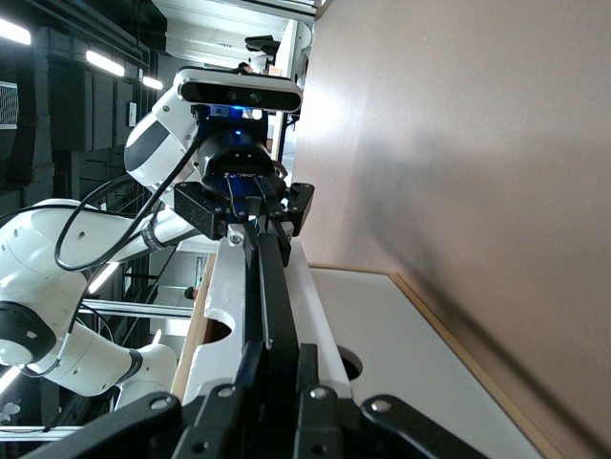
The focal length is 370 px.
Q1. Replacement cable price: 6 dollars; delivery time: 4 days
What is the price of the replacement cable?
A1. 6 dollars

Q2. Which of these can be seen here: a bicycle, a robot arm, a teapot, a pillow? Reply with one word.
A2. Robot

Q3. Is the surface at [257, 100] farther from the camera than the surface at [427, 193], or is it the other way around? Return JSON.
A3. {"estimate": "surface at [427, 193]"}

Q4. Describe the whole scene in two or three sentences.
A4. A white jointed robot arm with black cables reaches in from the left, carrying a camera above a black mechanism. Black gripper parts fill the bottom of the view, in front of white panels with wood-coloured edges. A plain brownish surface takes up the right side, while bright lights and dark equipment are visible in the background on the left.

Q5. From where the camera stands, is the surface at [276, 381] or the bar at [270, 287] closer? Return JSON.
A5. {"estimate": "surface at [276, 381]"}

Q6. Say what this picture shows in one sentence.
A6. A white robot arm with a camera and a black gripper is seen from close up, next to a white board with wood-coloured edges and a plain brownish surface.

